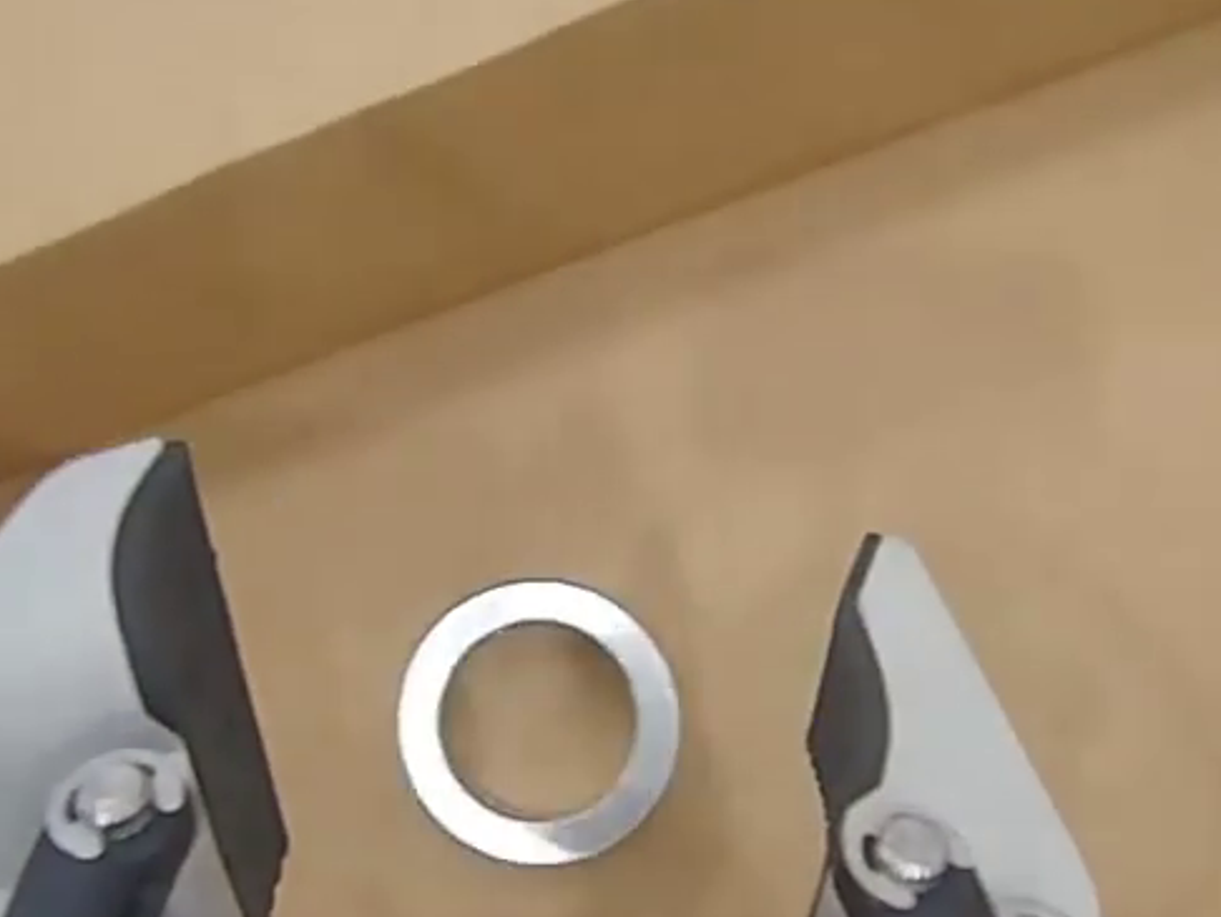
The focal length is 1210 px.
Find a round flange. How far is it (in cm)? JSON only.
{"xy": [516, 837], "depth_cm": 22.1}
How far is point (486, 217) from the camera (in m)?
0.222
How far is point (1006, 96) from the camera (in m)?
0.235
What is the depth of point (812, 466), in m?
0.233
